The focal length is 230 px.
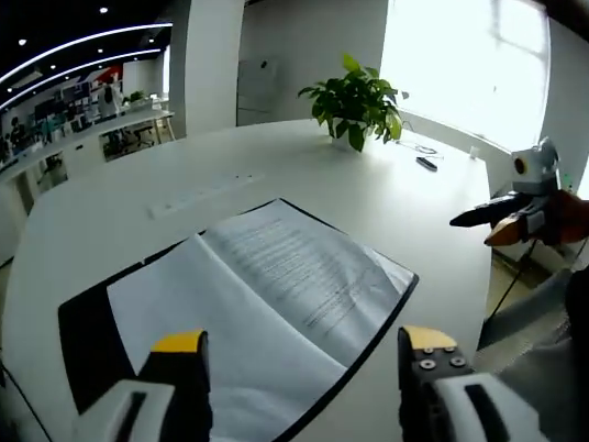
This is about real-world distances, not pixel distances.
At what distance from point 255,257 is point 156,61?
7.200m

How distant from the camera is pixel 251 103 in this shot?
324.5 centimetres

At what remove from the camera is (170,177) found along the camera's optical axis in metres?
0.572

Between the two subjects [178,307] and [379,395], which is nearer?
[379,395]

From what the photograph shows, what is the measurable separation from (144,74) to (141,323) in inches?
281.56

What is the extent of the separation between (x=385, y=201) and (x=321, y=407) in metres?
0.462

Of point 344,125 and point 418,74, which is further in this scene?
point 418,74

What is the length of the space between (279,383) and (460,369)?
0.184 meters

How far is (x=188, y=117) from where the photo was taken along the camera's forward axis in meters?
2.355

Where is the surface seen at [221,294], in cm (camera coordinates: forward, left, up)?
(27.2, 9.3, -9.1)

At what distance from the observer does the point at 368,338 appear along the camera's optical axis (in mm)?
227

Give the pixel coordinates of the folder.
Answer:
(92,338)

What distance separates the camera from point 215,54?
2.132m

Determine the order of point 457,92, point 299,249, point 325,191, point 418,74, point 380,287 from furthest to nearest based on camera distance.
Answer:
point 418,74 > point 457,92 > point 325,191 > point 299,249 > point 380,287

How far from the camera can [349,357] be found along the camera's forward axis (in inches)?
8.19

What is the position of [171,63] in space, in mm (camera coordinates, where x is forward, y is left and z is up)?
(2109, 1555, 1984)

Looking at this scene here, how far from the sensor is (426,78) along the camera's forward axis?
1.730 meters

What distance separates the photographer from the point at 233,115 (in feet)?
9.296
